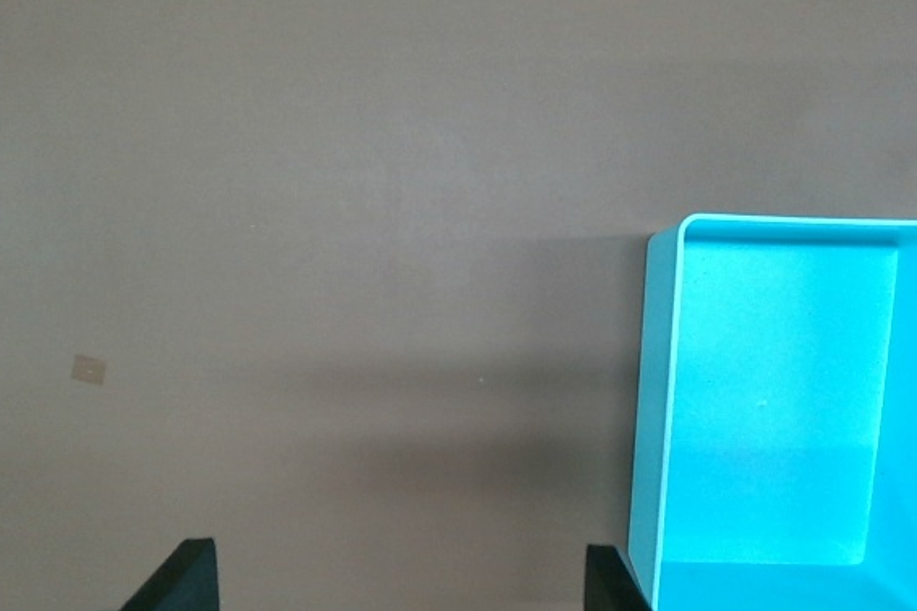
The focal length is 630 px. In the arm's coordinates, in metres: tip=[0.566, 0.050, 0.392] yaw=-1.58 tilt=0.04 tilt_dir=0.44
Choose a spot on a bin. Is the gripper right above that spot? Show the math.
Bin: pixel (647, 396)
Where the gripper would land: (439, 362)
Gap right in the picture ≈ 0.176 m
Gap up in the picture ≈ -0.028 m
Picture right, in the arm's axes = (cos(yaw), sin(yaw)) = (cos(-1.58), sin(-1.58)) = (-0.009, -1.000)
Picture up, in the arm's axes = (-sin(yaw), cos(yaw)) = (1.000, -0.009)
Move = gap right × picture right + gap up × picture up = 0.176 × (-0.009, -1.000) + (-0.028) × (1.000, -0.009) = (-0.030, -0.176) m
Target = tip + move = (0.566, 0.050) + (-0.030, -0.176) = (0.536, -0.126) m
Length of the move = √((-0.030)² + (-0.176)²) = 0.179 m
Lined up (within 0.02 m)? 0.179 ≥ 0.02, so no
